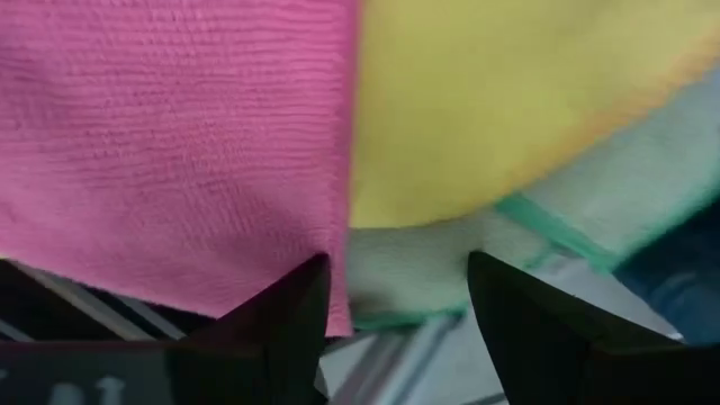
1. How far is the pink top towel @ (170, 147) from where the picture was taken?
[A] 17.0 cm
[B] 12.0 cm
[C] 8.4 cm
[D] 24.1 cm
[C]
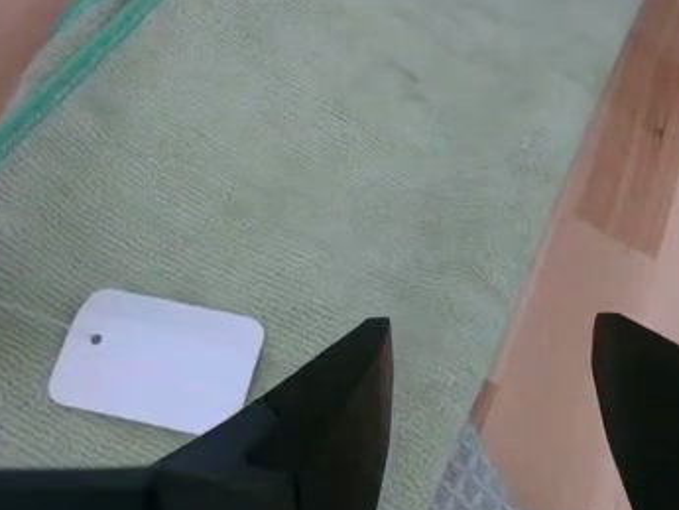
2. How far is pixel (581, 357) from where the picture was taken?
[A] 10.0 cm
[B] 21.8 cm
[B]
